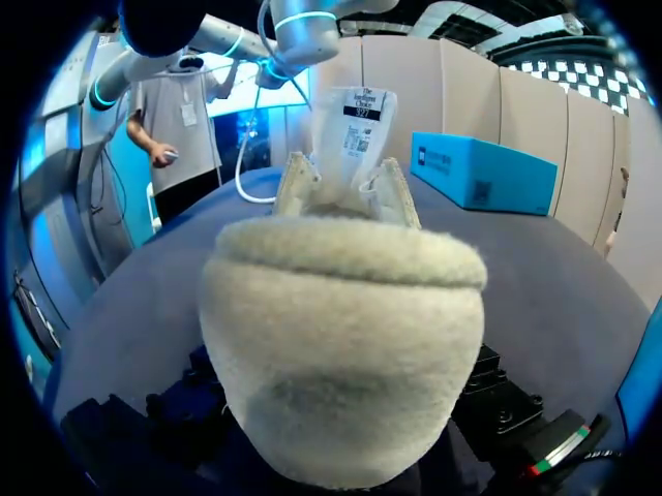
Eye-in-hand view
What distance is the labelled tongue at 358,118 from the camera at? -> About 14.7 centimeters
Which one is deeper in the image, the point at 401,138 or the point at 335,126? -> The point at 401,138
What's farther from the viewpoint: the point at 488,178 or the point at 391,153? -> The point at 391,153
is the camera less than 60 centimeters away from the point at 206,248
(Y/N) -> Y
